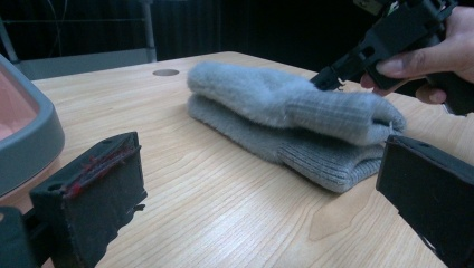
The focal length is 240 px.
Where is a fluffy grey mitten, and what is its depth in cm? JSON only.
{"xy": [268, 95], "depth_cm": 22.6}
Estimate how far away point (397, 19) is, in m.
0.188
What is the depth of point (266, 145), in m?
0.223
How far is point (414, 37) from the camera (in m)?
0.188
